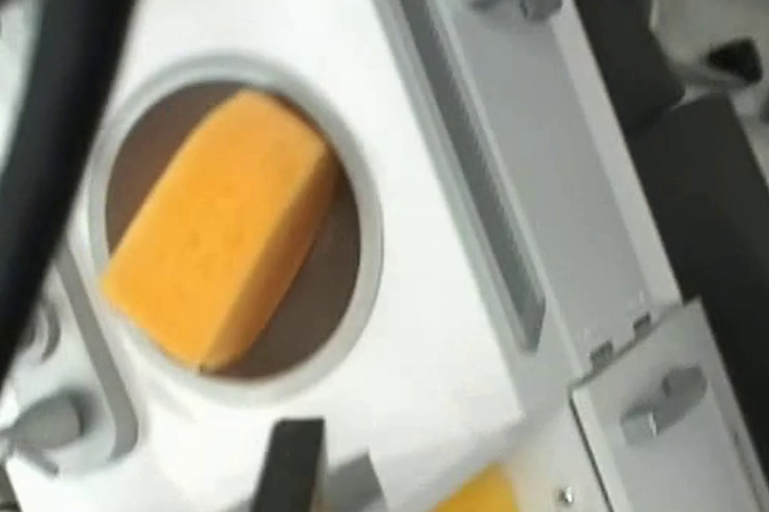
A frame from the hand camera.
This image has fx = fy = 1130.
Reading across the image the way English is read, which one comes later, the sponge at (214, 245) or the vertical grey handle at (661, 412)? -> The vertical grey handle.
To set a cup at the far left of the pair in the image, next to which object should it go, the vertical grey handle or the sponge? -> The sponge.
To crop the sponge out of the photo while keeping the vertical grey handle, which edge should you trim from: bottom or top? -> Top.
